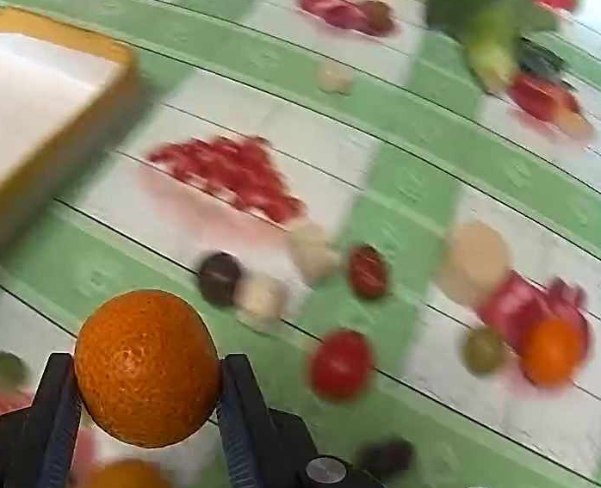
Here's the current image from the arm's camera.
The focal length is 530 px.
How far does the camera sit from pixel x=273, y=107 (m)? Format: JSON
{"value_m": 0.335}
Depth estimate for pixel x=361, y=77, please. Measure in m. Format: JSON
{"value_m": 0.368}
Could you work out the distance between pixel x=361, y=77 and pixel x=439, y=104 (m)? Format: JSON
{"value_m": 0.060}
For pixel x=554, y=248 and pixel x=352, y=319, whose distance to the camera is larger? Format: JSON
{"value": "pixel x=554, y=248"}
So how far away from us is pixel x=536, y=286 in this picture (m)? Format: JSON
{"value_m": 0.295}
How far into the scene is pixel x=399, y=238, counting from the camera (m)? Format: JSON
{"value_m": 0.295}
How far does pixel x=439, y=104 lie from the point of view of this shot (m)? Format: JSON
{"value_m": 0.366}
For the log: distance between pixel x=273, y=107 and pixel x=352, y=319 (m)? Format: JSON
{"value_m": 0.150}
